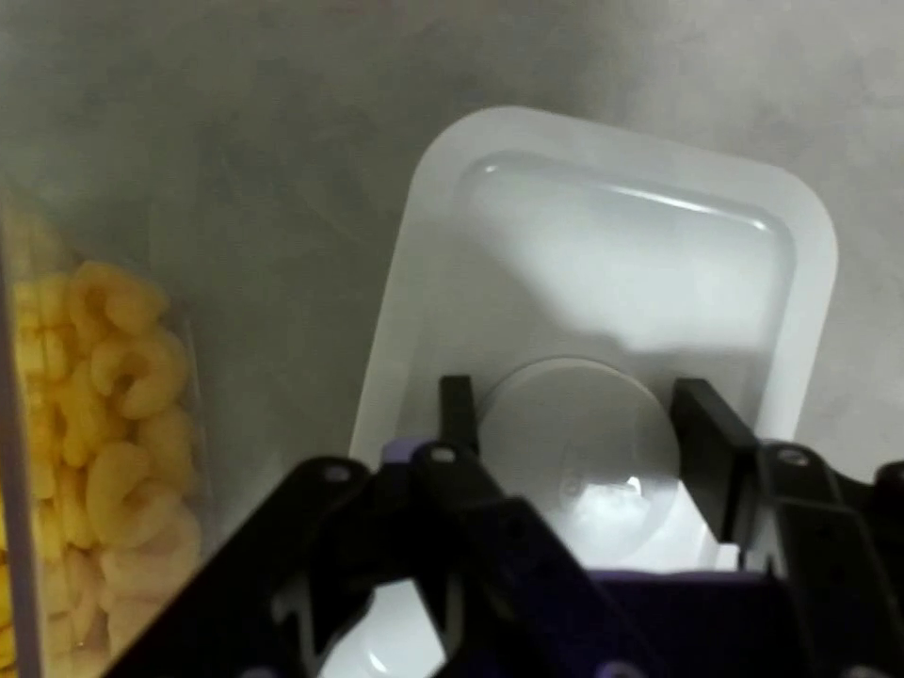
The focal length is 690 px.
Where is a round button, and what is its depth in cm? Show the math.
Position in the image: (574, 452)
Edges: (510, 376), (664, 524)
Size in pixels = √((664 - 510)² + (524 - 376)²) = 214 px
Physical size ≈ 5.3 cm
Distance = focal length × physical size / size in pixels = 690 × 5.3 / 214 = 17.1 cm
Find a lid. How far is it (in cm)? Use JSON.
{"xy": [640, 254], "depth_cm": 17.2}
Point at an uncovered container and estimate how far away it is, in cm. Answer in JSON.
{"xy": [4, 377], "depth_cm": 16.3}
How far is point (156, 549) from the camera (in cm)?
22.8
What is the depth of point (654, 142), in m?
0.170
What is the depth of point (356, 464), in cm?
12.0
